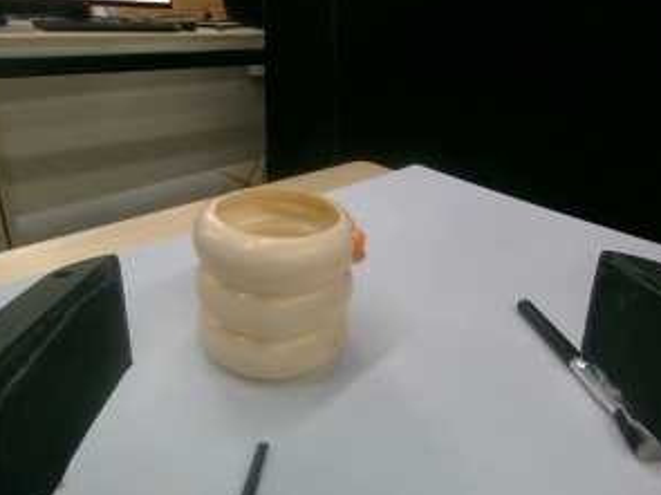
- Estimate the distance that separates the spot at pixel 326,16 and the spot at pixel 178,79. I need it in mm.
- 552 mm
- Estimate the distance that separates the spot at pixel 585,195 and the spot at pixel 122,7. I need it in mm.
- 1618 mm
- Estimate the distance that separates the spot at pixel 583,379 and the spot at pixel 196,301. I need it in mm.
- 280 mm
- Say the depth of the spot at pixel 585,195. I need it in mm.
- 1050 mm
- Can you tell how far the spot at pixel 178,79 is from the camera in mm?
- 1625 mm
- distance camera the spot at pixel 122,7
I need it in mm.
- 1683 mm
